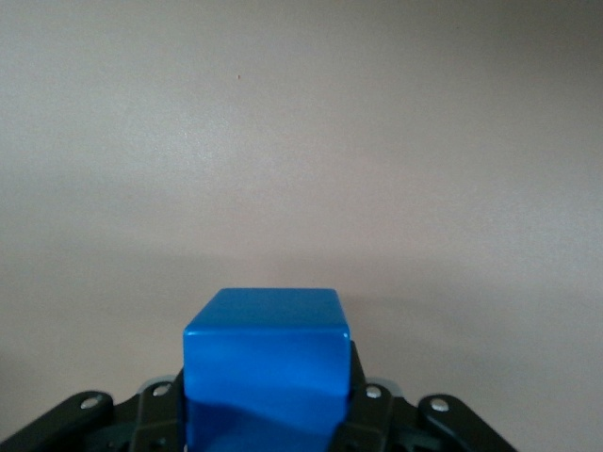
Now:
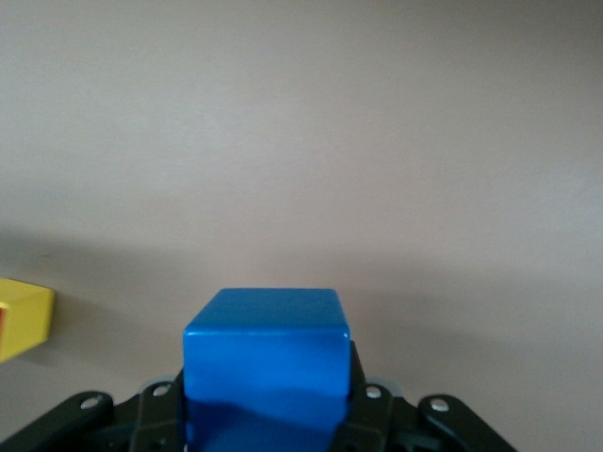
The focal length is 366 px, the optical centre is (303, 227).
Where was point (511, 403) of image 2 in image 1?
out of view
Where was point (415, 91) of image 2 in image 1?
[268, 92]
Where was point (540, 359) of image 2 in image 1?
hidden
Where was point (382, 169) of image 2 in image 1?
[226, 181]
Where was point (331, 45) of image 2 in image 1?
[172, 31]
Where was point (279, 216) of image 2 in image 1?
[105, 231]
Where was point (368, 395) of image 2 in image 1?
on the gripper
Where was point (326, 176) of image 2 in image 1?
[161, 187]
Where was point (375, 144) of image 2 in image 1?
[219, 152]
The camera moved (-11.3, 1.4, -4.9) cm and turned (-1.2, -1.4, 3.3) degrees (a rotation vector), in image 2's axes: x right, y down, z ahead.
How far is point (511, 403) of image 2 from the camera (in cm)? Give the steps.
Same point in image 1: out of view, so can't triangulate
Estimated depth ≈ 30.6 cm
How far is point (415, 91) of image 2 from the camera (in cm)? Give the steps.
Same point in image 1: (268, 92)
Lens distortion: small
With the camera's turn undone = (268, 92) rotated by (1.2, 1.4, -3.3) degrees = (269, 86)
Parallax in x = 269 - 415 = -146 px
Pixels from centre = 269 - 303 = -34 px
Depth = (focal length × move right - pixels from centre × move ahead) / parallax = (366 × (-11.3) - (-34) × (-4.9)) / (-146) = (-4135.8 - 166.6) / (-146) = -4302.4 / (-146) = 29.5 cm
